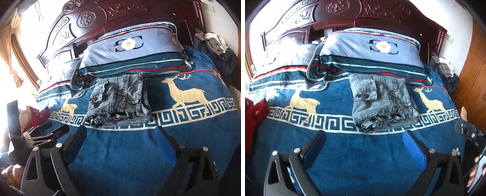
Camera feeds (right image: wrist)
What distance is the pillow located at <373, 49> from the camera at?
437 mm
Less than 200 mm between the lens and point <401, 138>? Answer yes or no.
no
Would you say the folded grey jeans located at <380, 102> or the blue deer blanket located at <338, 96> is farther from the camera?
the blue deer blanket
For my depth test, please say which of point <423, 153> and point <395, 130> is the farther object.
point <395, 130>
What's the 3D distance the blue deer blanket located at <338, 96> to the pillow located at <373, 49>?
318 mm
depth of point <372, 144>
228 mm
